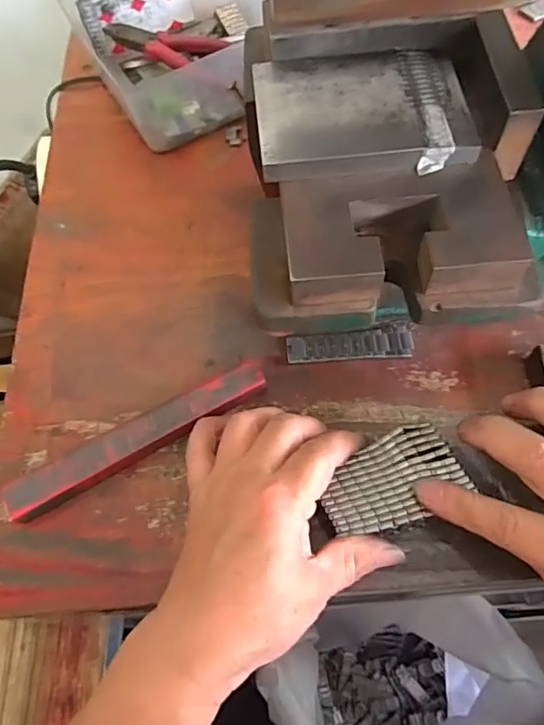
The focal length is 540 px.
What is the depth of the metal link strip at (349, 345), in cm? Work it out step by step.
Endpoints: (285, 347), (414, 340)
Physical size ≈ 7.8 cm
Size in the image = sqrt((414 - 285)^2 + (347 - 340)^2) = 129 px
Depth = focal length * physical size / size in the image = 540 * 7.8 / 129 = 32.7 cm
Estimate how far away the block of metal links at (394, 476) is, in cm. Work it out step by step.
Endpoints: (327, 518), (452, 450)
Physical size ≈ 7.2 cm
Size in the image = sqrt((452 - 327)^2 + (518 - 450)^2) = 142 px
Depth = focal length * physical size / size in the image = 540 * 7.2 / 142 = 27.4 cm
